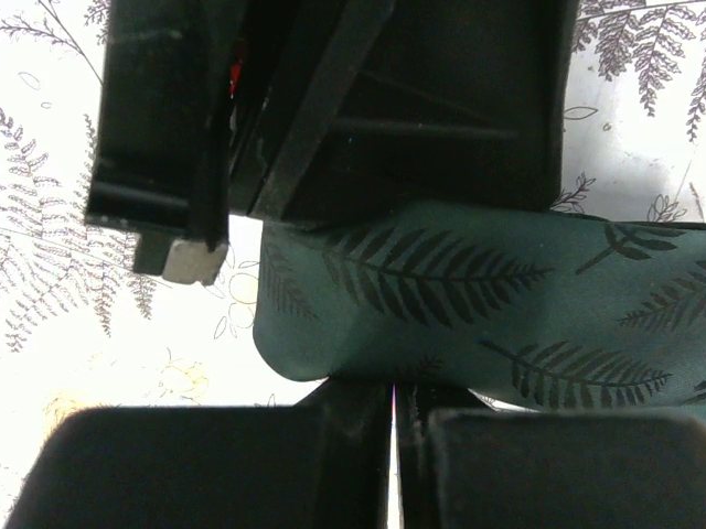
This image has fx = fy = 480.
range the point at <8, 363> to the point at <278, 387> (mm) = 113
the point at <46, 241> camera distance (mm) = 182
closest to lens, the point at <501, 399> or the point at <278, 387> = point at <501, 399>
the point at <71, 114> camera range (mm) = 168
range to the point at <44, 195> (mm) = 178
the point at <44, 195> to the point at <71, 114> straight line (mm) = 31
